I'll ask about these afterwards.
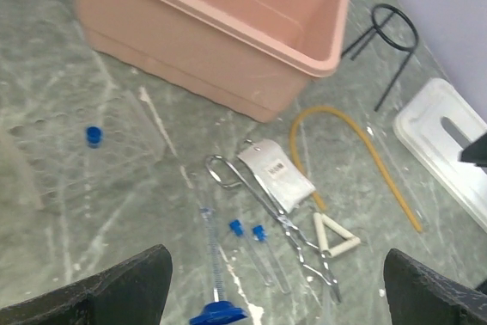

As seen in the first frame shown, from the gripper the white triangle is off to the right.
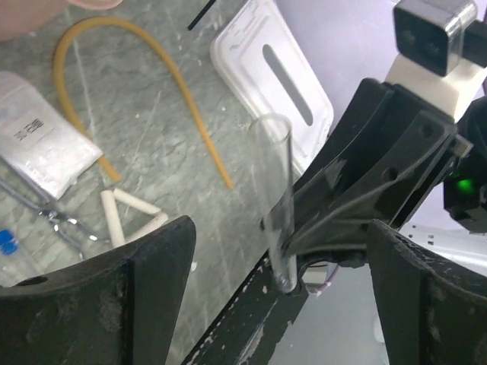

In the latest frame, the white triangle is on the left.
